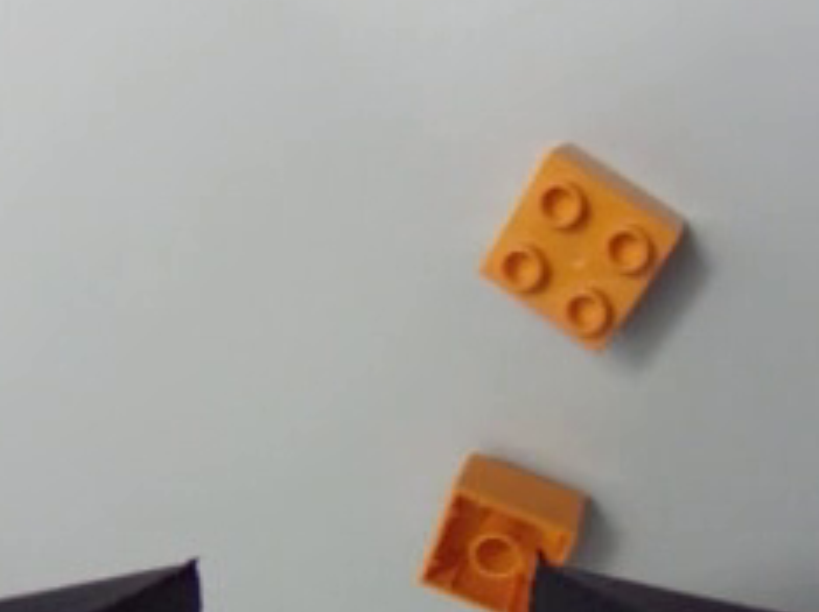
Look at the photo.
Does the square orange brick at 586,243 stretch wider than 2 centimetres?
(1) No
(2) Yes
(2) Yes
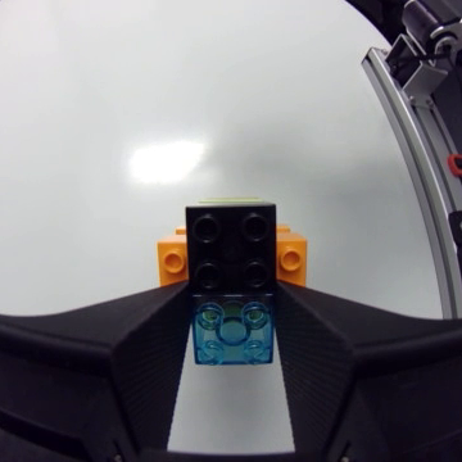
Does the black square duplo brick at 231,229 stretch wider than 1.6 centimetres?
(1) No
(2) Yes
(2) Yes
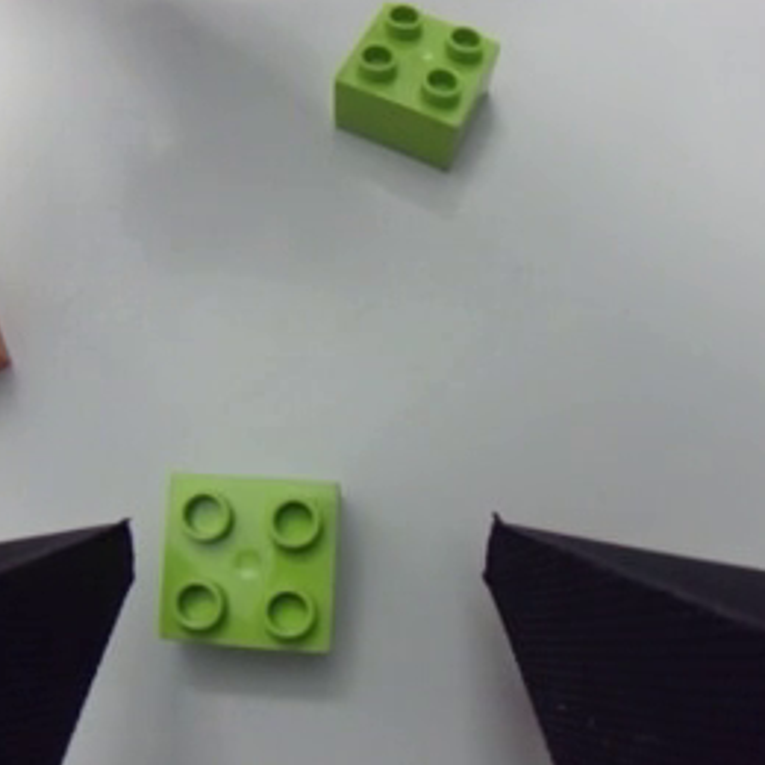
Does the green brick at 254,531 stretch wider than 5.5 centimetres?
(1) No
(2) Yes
(1) No
